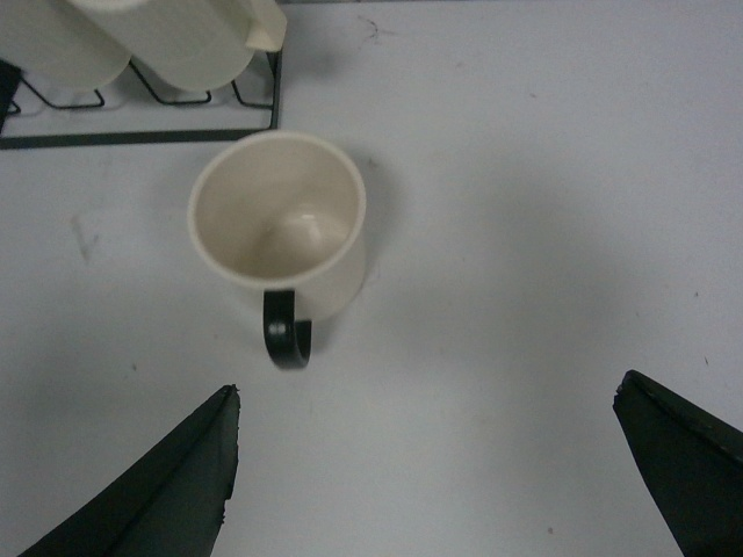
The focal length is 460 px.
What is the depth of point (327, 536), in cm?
26.5
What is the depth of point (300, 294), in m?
0.248
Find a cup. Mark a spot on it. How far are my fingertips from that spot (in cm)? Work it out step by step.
Where the fingertips would meet: at (408, 388), depth: about 10.0 cm
Cup: at (276, 205), depth: about 32.6 cm
Forward = object depth - fingertip depth = 32.6 - 10.0 = 22.6 cm
Right of the fingertips: about -7.5 cm
Down from the fingertips: about -7.8 cm
Total distance = sqrt(forward^2 + right^2 + down^2) = sqrt(22.6^2 + (-7.5)^2 + (-7.8)^2) = 25.1 cm
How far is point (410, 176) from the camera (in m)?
0.350
